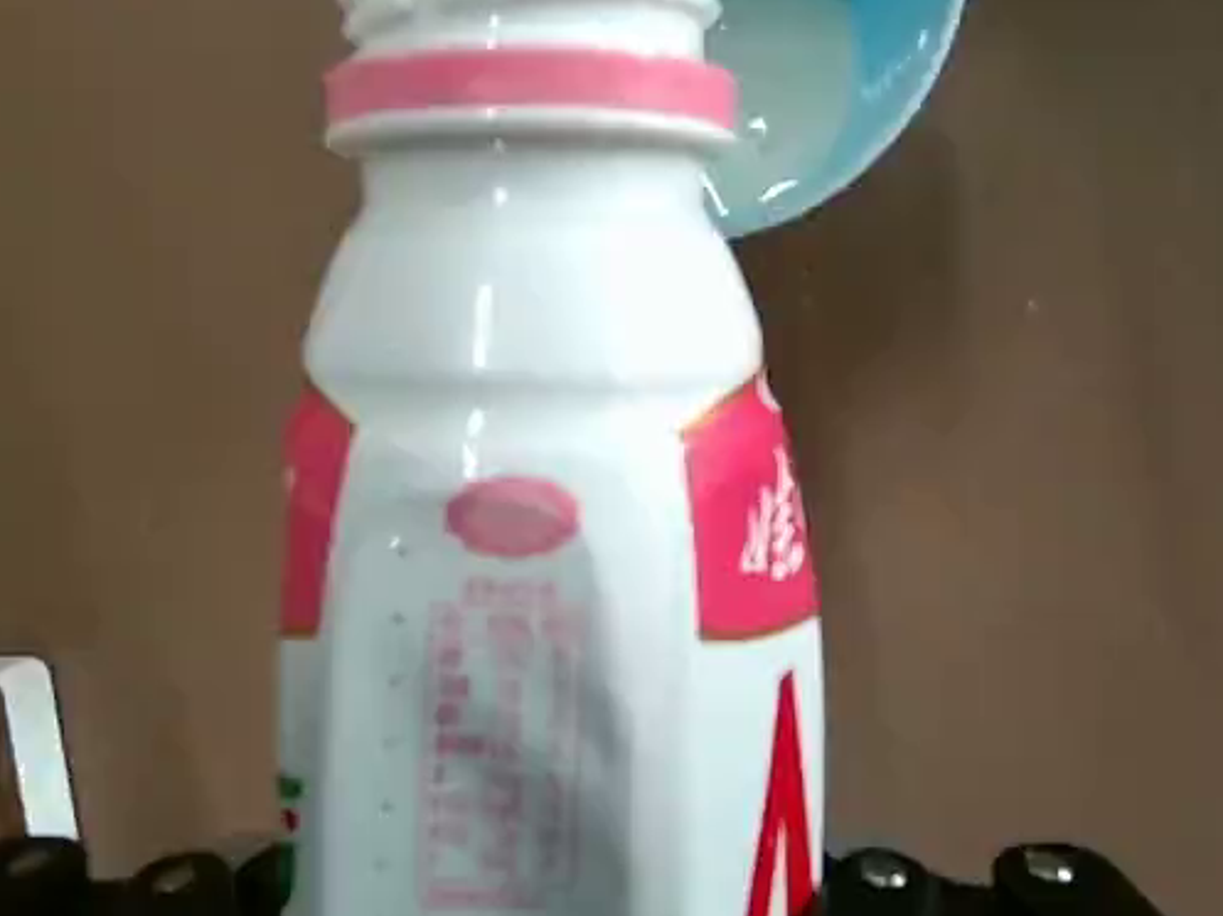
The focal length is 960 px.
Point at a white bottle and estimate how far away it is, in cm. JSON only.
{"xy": [562, 818], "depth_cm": 8.5}
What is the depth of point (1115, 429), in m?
0.21
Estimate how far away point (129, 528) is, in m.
0.25
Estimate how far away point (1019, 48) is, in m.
0.20
